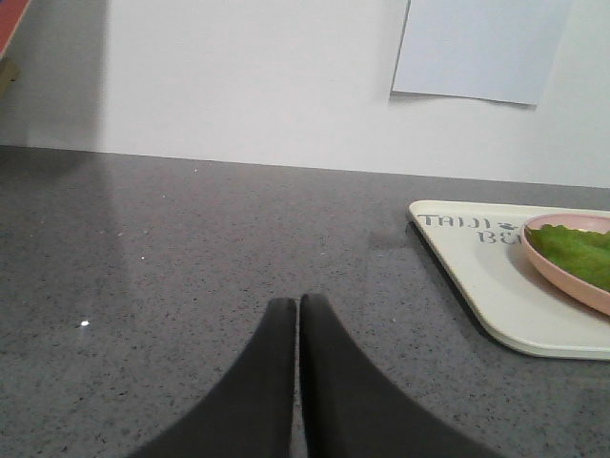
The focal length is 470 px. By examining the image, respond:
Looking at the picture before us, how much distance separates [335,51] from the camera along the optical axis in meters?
0.636

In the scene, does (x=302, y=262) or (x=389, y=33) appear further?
(x=389, y=33)

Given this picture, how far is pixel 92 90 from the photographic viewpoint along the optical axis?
2.124 feet

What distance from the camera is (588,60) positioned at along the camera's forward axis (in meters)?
0.640

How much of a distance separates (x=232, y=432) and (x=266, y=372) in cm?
1.8

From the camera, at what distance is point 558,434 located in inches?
9.59

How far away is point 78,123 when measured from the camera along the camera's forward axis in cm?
66.4

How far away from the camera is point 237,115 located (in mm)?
666

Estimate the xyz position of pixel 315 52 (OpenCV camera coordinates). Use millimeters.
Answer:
(27, -206, 636)

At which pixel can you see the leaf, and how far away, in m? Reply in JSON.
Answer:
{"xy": [576, 254], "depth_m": 0.399}

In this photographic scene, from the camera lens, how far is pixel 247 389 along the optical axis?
75 mm

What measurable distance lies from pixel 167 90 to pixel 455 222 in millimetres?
416

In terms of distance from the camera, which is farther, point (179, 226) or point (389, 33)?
point (389, 33)

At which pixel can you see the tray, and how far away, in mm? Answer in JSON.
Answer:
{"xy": [477, 277], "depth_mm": 401}

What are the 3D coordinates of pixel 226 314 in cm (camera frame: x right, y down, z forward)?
(-4.7, 7.4, 32.2)

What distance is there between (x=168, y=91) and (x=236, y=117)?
0.100 metres

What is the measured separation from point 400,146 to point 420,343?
0.420m

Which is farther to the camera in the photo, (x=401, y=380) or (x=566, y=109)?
(x=566, y=109)

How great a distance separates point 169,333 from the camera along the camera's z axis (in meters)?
0.300
